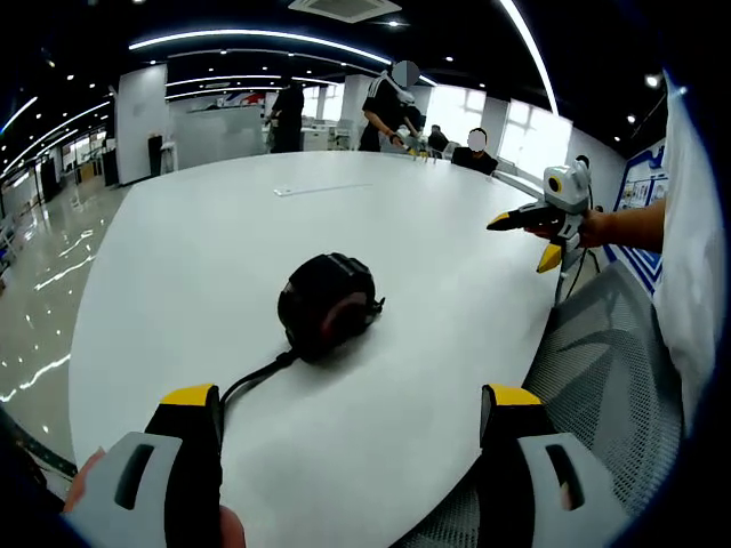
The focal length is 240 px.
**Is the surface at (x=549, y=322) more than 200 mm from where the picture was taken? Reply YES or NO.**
YES.

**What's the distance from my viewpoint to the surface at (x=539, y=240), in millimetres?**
615 mm.

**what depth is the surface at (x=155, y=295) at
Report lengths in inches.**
9.1 in.

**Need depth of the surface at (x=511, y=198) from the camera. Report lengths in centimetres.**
109.0 cm.

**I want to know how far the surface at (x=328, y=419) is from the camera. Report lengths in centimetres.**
16.8 cm.

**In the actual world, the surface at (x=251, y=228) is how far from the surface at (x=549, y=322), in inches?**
21.6 in.

